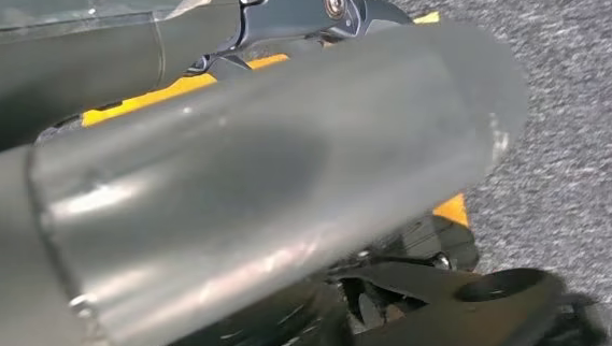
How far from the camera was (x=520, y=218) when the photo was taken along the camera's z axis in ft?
1.468

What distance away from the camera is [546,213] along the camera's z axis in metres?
0.439

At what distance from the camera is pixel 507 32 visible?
43.2 cm

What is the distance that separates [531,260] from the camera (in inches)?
17.70

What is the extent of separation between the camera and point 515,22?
1.406 ft

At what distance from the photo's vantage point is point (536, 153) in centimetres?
43.7

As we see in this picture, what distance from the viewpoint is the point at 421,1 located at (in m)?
0.452

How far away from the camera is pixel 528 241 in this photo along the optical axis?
0.447 meters

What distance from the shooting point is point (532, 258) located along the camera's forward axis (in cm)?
44.9
